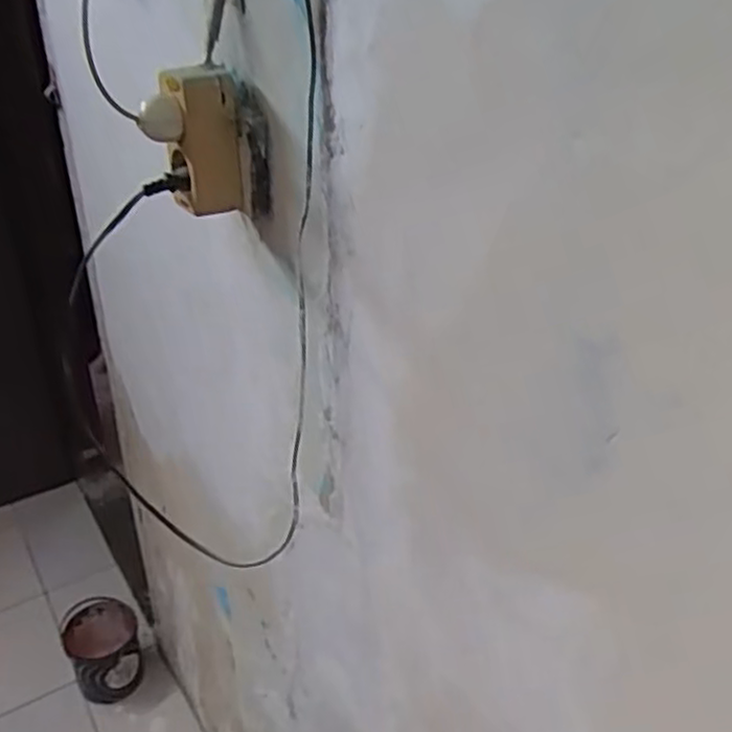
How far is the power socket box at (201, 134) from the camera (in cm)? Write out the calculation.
Opposite edges: (193, 66), (216, 214)
True size ≈ 11.7 cm
Size in pixels = √((216 - 193)² + (214 - 66)²) = 150 px
Focal length ≈ 770 px
Depth = focal length · true size / size in pixels = 770 · 11.7 / 150 = 60.1 cm
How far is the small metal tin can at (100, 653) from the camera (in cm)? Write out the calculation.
Opposite edges: (101, 596), (101, 704)
True size ≈ 24.8 cm
Size in pixels = 704 - 596 = 108 px
Depth = focal length · true size / size in pixels = 770 · 24.8 / 108 = 176.8 cm
